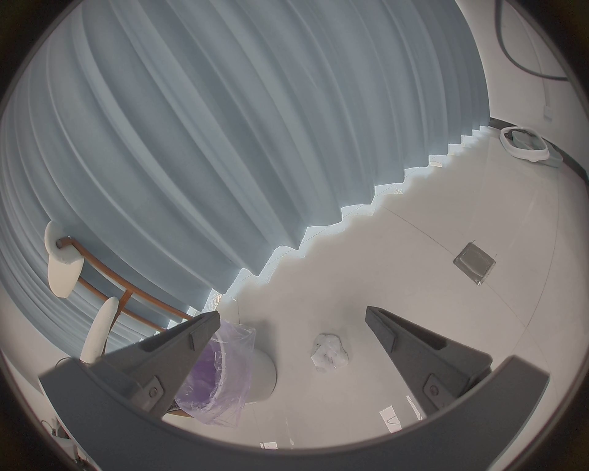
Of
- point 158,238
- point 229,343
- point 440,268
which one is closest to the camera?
point 229,343

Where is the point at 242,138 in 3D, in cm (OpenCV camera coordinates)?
(-14.8, -27.8, 40.0)

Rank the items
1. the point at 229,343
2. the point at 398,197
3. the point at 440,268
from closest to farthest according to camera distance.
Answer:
1. the point at 229,343
2. the point at 440,268
3. the point at 398,197

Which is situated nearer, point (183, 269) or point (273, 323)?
point (273, 323)

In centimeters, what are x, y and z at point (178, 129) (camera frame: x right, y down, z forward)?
(-35.0, -31.7, 35.6)

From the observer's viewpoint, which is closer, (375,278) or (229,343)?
(229,343)

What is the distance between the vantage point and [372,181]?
0.591 meters

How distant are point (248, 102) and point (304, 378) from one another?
2.583 feet

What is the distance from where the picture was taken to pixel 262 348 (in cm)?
45.8

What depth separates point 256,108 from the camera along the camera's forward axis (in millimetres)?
380

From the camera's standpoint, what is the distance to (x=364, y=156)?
521 millimetres

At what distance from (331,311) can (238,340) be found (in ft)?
0.896

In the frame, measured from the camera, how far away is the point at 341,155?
1.683ft

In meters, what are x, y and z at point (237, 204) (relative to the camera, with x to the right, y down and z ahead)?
(-0.208, -0.115, 0.560)

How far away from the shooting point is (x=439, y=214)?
436 millimetres

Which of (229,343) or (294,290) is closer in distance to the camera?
(229,343)

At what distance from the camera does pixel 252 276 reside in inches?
27.50

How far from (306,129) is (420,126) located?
540 mm

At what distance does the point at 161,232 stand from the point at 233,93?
504 mm

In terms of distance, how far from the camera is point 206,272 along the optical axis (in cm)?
60.4

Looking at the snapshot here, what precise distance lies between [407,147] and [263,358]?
0.941 metres

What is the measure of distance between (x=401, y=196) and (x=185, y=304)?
1.181 meters

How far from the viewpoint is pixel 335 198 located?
1.928ft
